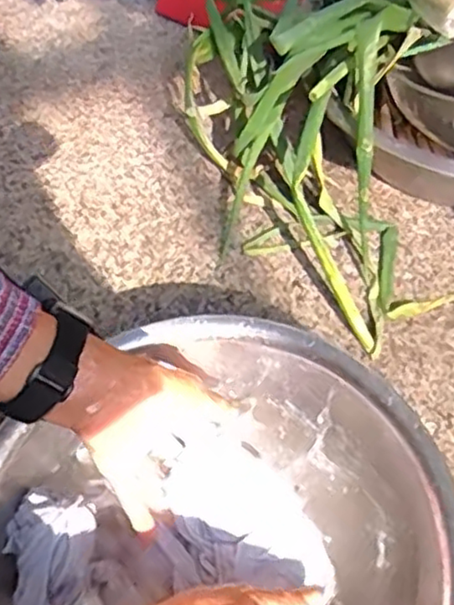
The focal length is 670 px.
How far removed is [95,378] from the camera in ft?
1.450

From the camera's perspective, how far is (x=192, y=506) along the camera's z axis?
0.548 metres

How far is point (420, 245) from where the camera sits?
744 mm

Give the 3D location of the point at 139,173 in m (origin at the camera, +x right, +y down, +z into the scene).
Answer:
(-0.107, -0.160, 0.816)

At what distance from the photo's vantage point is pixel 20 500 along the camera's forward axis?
1.736 feet

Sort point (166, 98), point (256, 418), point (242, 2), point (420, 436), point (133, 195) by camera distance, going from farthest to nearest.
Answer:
point (166, 98) > point (133, 195) > point (242, 2) > point (256, 418) > point (420, 436)

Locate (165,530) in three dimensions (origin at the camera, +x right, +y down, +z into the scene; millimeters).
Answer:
(-47, 177, 543)

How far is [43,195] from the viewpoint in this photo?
79.1cm

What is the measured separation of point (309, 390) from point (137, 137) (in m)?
0.442

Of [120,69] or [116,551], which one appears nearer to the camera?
[116,551]

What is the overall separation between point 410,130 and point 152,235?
0.324 meters

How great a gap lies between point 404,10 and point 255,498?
1.657 ft

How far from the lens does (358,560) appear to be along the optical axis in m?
0.522

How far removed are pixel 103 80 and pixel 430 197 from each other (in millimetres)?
474

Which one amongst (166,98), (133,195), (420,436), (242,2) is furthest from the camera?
(166,98)

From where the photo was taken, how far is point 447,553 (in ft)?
1.528

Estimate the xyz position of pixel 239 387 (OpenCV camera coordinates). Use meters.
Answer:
(0.012, 0.074, 0.600)

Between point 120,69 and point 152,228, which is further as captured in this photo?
point 120,69

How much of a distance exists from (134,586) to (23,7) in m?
0.877

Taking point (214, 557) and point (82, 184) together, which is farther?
point (82, 184)

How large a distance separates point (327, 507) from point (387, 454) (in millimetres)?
66

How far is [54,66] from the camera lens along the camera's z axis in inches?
37.18

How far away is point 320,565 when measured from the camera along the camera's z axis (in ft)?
1.740
